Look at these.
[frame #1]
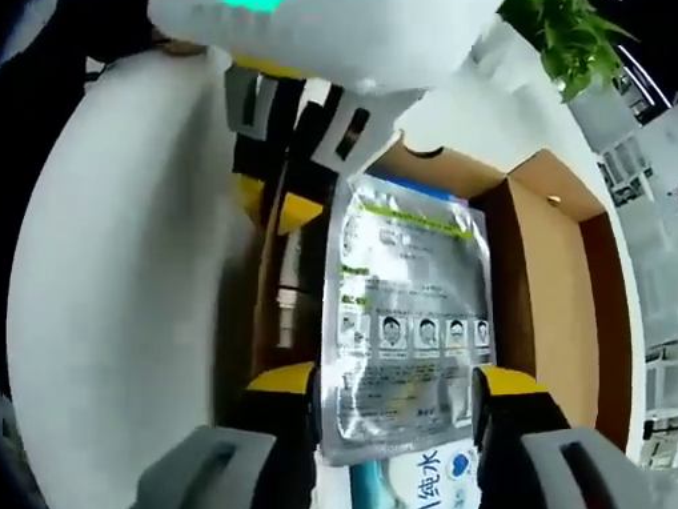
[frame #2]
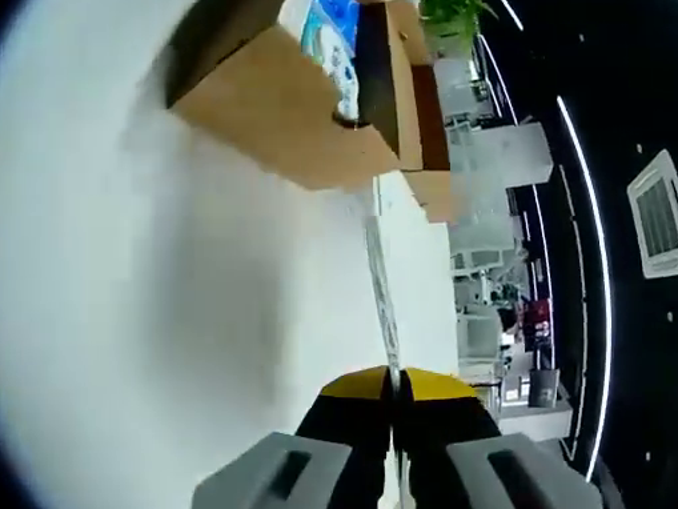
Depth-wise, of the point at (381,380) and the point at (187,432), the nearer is the point at (381,380).
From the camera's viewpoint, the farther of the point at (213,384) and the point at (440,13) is the point at (440,13).
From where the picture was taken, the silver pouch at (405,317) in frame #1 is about 145 mm away.
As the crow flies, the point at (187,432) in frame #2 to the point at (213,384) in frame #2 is 39 mm.
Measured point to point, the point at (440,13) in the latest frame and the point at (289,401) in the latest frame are 892 mm apart.
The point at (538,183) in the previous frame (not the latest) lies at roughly 180 mm from the camera.
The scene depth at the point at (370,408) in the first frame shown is 123 mm.
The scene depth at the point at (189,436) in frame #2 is 129 mm.
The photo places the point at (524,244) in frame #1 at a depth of 158 mm.
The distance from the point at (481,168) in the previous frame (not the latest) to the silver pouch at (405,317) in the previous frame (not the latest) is 118 mm.
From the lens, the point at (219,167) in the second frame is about 179 mm away.
